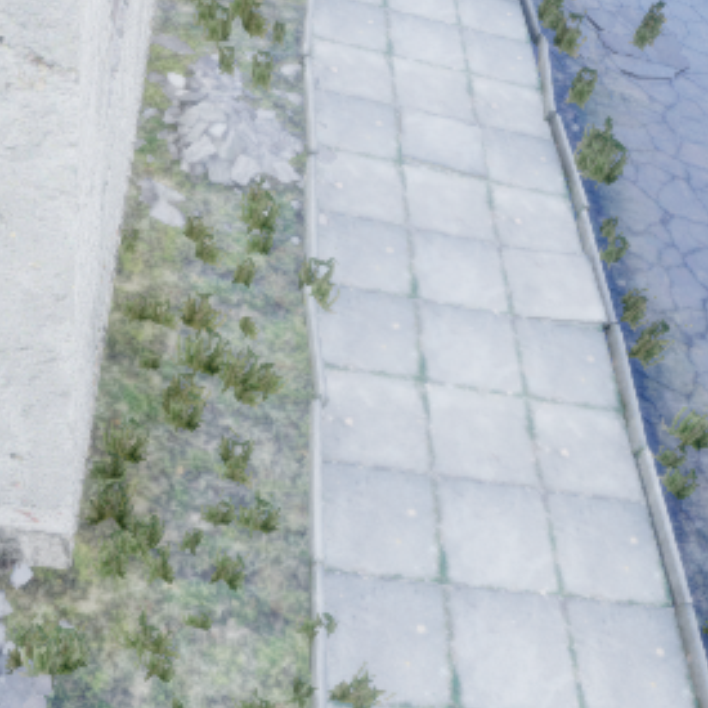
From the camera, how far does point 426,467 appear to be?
6.93 metres

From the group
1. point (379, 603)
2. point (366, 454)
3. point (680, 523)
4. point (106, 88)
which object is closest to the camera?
point (106, 88)

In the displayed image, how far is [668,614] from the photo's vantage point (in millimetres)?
6683

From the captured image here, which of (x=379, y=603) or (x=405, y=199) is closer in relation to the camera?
(x=379, y=603)

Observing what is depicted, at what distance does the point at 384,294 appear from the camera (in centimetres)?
813

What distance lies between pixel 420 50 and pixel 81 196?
337 inches

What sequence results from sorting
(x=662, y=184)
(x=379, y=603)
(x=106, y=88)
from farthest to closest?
(x=662, y=184), (x=379, y=603), (x=106, y=88)

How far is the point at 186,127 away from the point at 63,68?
617 cm

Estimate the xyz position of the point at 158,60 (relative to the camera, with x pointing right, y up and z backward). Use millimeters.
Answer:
(-2154, 3041, -9426)

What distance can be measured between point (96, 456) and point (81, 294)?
101 inches

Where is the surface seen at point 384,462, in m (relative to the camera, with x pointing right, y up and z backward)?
(0.24, -0.94, -6.83)

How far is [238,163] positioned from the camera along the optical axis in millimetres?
8490

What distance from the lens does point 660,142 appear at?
11361 mm

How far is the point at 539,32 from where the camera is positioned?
39.2 feet

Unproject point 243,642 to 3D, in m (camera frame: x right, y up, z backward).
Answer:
(-0.78, -2.02, -5.44)

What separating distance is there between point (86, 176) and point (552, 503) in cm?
500

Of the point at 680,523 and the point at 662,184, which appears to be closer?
the point at 680,523

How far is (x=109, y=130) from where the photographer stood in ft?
14.8

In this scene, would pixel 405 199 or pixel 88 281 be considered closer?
pixel 88 281

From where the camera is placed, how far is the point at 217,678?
17.1ft

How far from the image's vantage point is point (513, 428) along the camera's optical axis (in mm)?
7501

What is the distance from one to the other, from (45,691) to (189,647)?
987 millimetres

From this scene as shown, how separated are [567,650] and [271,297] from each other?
3.95 meters
